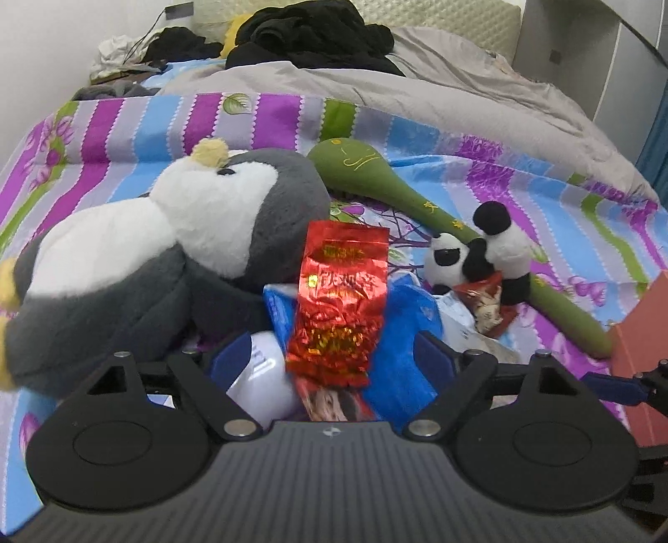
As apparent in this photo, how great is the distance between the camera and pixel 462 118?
44.6cm

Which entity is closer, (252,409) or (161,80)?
(252,409)

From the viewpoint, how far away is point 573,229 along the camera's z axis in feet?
1.277

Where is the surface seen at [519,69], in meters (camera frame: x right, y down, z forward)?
(1.152, -1.209, 1.410)

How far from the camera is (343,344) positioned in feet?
0.581

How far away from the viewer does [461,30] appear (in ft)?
4.134

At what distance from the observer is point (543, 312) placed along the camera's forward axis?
0.893 feet

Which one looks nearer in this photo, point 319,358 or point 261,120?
point 319,358

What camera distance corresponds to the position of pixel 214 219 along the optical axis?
20.2cm

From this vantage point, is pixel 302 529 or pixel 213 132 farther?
pixel 213 132

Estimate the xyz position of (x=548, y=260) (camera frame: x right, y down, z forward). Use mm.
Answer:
(280, -5, 339)

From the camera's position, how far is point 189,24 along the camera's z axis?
1.219 meters

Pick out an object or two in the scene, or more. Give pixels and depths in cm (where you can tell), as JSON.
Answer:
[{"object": "small panda plush", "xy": [479, 259], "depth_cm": 26.1}, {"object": "striped bedsheet", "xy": [175, 121], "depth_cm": 40.4}, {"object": "grey-and-white penguin plush", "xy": [166, 259], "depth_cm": 18.8}, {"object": "blue bag", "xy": [409, 334]}, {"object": "white bottle", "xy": [262, 376], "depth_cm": 17.6}, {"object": "grey duvet", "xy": [459, 96], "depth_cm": 48.0}]

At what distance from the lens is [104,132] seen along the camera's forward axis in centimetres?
39.3

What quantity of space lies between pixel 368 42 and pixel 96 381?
0.915m

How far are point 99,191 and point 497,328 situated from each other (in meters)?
0.543

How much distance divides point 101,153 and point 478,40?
1841 mm

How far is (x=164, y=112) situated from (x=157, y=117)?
0.047 ft
